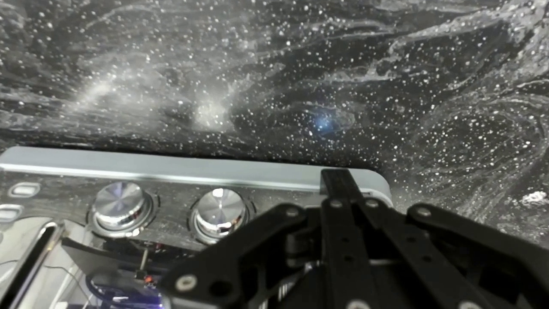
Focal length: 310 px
(1) Determine whether the spot at pixel column 278, row 210 or the spot at pixel column 186, row 222 is closer to the camera. Answer in a sentence.
Solution: The nearer to the camera, of the spot at pixel column 278, row 210 and the spot at pixel column 186, row 222, is the spot at pixel column 278, row 210.
(2) Determine whether the spot at pixel column 218, row 84 or the spot at pixel column 363, row 274 is closer to the camera. Answer in a sentence.
Solution: The nearer to the camera, of the spot at pixel column 218, row 84 and the spot at pixel column 363, row 274, is the spot at pixel column 363, row 274.
(3) Determine whether the spot at pixel column 499, row 53 or the spot at pixel column 438, row 194 is closer to the camera. Answer in a sentence.
Solution: The nearer to the camera, of the spot at pixel column 499, row 53 and the spot at pixel column 438, row 194, is the spot at pixel column 499, row 53.
(4) So how far away from us is the spot at pixel column 304, row 104 in this picture, in cm? Answer in a sentence.
Solution: By my estimate, the spot at pixel column 304, row 104 is 19.2 centimetres from the camera.
